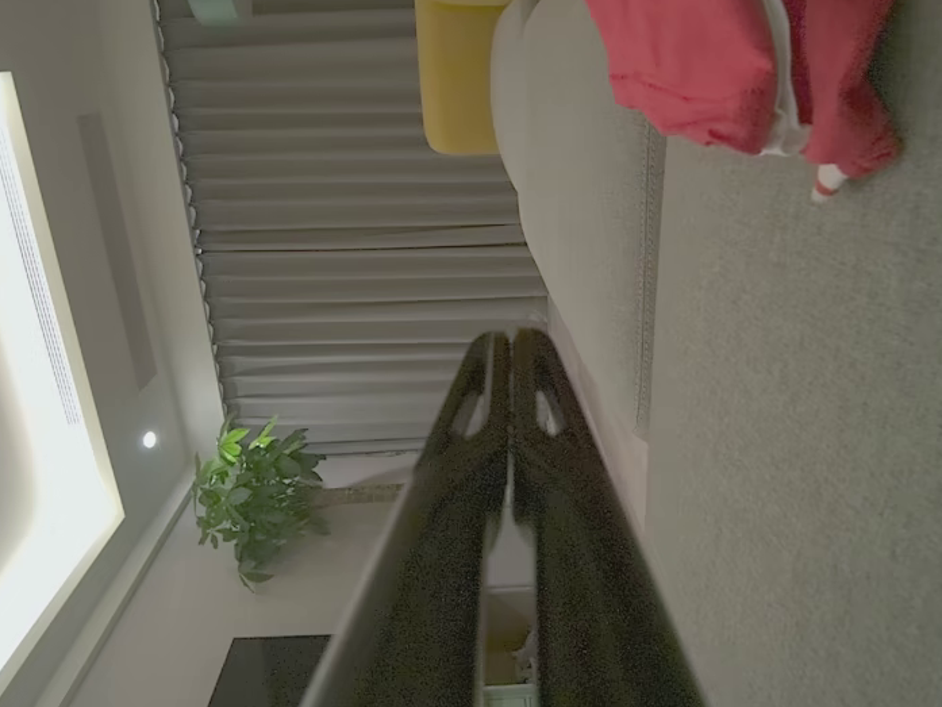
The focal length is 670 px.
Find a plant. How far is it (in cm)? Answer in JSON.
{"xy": [254, 485], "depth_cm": 336.0}
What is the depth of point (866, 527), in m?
0.183
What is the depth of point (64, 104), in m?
3.076
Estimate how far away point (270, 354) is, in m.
4.086
